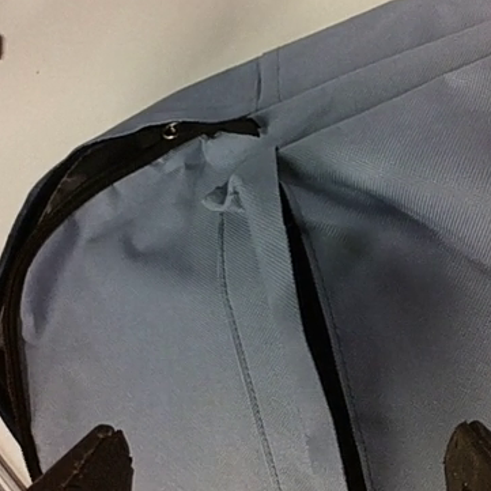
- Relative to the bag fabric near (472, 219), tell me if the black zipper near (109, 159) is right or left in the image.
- left
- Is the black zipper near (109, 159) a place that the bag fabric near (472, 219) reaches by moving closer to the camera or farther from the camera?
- farther
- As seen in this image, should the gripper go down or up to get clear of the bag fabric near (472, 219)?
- down
